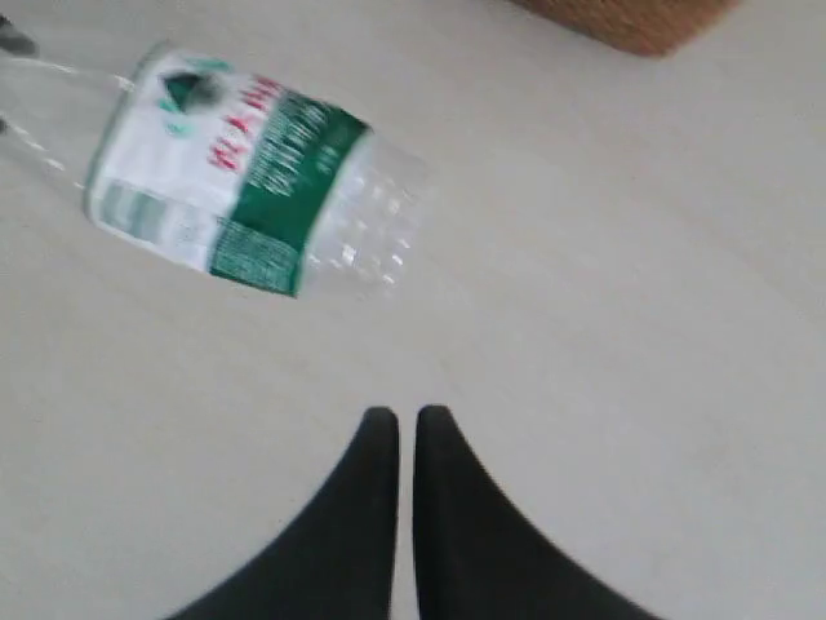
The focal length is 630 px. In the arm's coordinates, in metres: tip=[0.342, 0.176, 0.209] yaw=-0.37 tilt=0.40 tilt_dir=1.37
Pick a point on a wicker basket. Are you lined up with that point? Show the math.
Wicker basket: pixel (640, 26)
Going straight down, the gripper lands at: (430, 357)
Error right in the image ≈ 0.097 m
Error up in the image ≈ 0.162 m
Image right, in the arm's axes = (cos(yaw), sin(yaw)) = (cos(-0.37), sin(-0.37)) = (0.932, -0.362)
Image up, in the arm's axes = (-sin(yaw), cos(yaw)) = (0.362, 0.932)
Move = error right × image right + error up × image up = 0.097 × (0.932, -0.362) + 0.162 × (0.362, 0.932) = (0.149, 0.116) m
New position = tip + move = (0.342, 0.176) + (0.149, 0.116) = (0.491, 0.292) m
Length of the move = √(0.149² + 0.116²) = 0.189 m
Lined up (within 0.02 m)? 0.189 ≥ 0.02, so no
